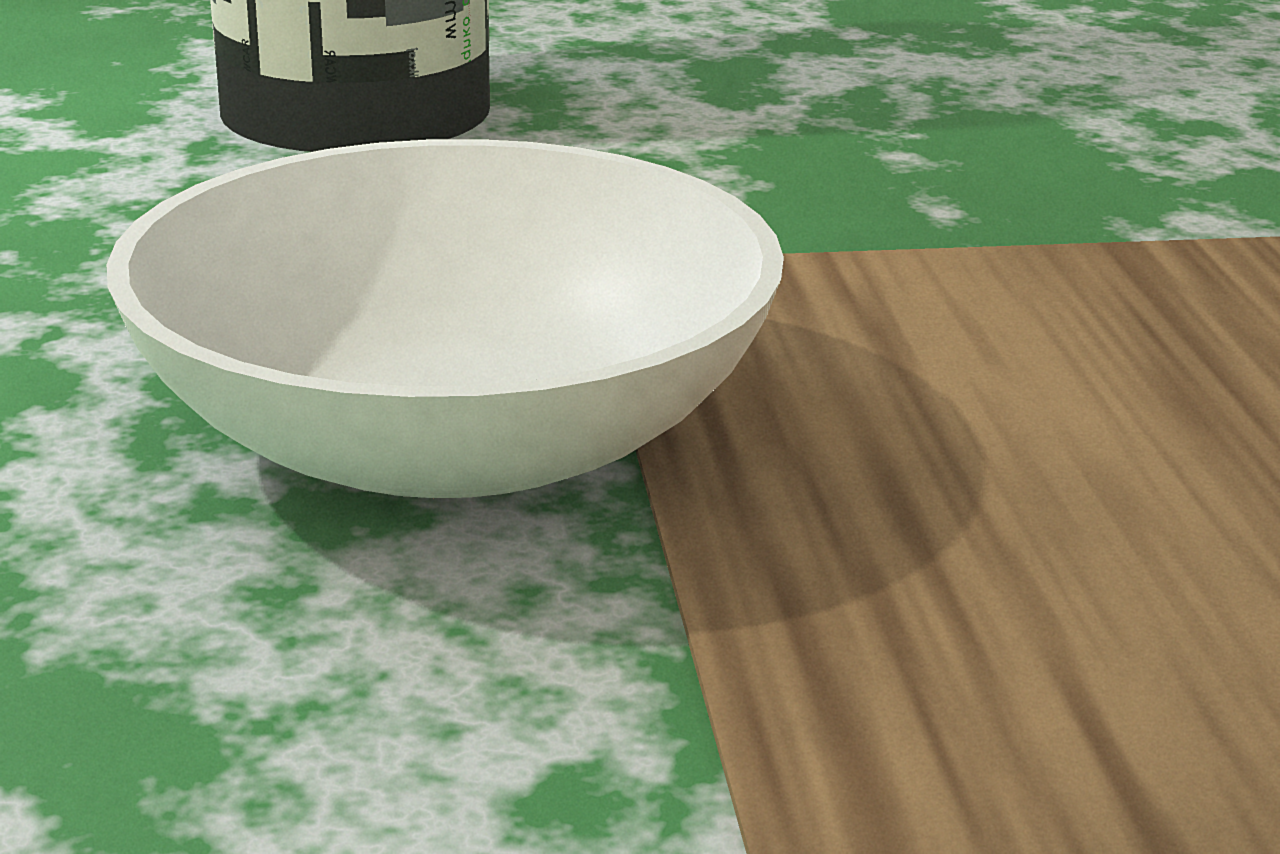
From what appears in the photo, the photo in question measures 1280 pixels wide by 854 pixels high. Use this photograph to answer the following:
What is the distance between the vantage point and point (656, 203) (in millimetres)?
329

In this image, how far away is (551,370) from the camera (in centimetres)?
32.1

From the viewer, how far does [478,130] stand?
0.438m

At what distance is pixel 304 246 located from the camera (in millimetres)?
331

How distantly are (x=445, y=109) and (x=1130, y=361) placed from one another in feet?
0.530

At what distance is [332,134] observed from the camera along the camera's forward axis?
1.385 ft

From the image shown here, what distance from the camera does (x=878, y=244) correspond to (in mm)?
384

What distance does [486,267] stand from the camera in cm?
33.8

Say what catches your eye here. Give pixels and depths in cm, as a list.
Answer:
- bowl [446,308]: 33.5 cm

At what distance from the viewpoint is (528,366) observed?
32.2 centimetres

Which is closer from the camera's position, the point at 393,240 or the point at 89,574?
the point at 89,574

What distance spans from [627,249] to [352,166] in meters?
0.047

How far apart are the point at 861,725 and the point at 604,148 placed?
21.0 cm

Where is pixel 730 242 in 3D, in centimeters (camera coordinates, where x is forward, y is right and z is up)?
(31.4, 1.4, 2.8)

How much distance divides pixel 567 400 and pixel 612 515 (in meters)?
0.034

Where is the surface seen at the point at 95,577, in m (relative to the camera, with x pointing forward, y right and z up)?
(0.274, -0.072, -0.020)

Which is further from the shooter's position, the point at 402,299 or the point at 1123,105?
the point at 1123,105

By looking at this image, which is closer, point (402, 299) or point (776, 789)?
point (776, 789)
